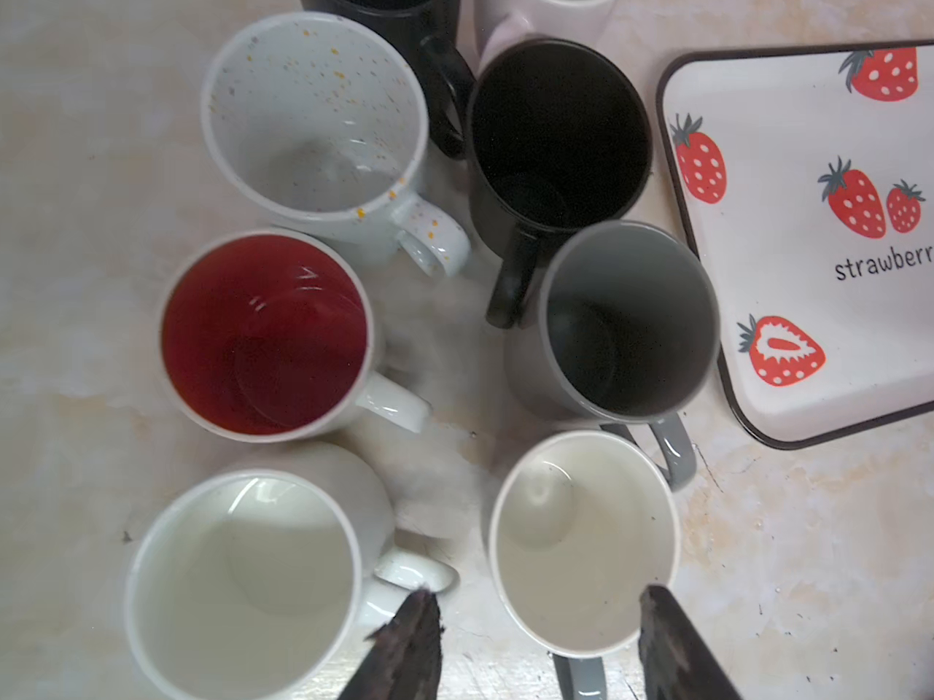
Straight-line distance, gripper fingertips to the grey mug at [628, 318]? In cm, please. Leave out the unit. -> 20
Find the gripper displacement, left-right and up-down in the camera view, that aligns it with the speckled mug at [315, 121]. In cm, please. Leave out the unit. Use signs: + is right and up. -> -12, 7
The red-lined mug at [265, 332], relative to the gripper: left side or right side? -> left
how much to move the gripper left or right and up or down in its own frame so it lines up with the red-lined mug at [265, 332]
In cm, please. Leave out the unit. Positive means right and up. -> -14, -3
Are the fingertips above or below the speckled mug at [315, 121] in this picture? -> below
